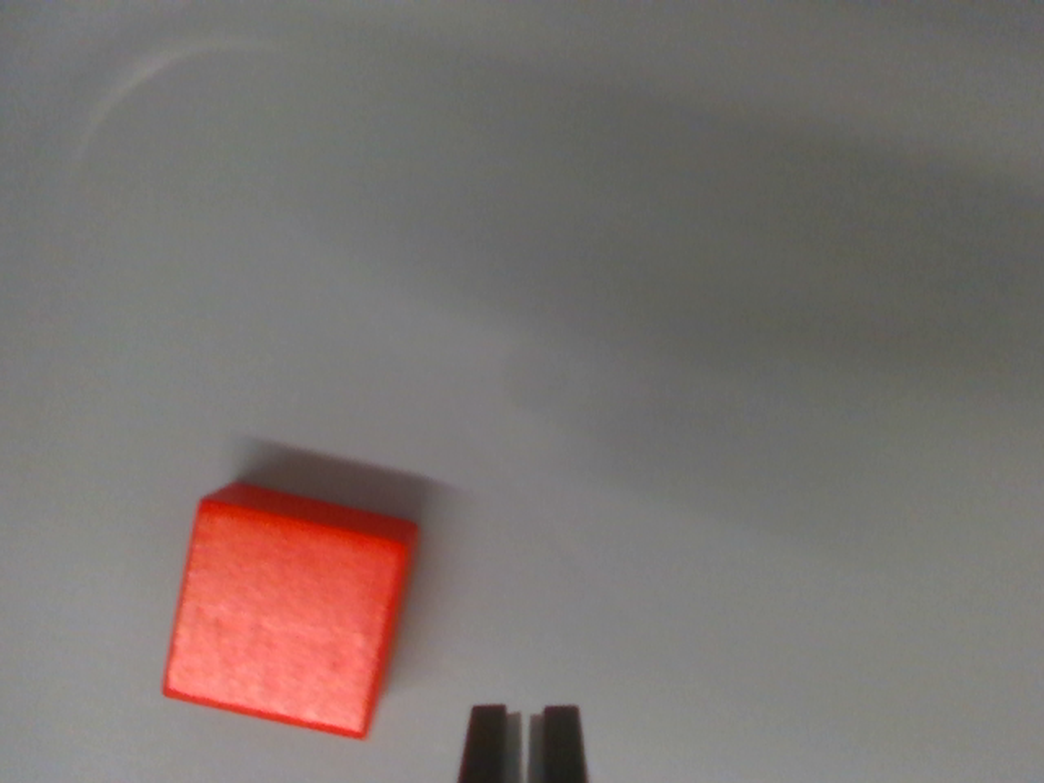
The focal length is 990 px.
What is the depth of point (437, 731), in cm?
23.2
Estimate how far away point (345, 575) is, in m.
0.210
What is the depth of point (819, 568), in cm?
22.8
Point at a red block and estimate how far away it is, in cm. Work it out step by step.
Position in the image: (296, 579)
Opposite edges: (265, 716), (312, 499)
Span in pixels = √((312 − 265)² + (716 − 499)²) = 222 px
True span ≈ 4.6 cm
Distance from the camera = focal length × true span ÷ span in pixels = 990 × 4.6 ÷ 222 = 20.5 cm
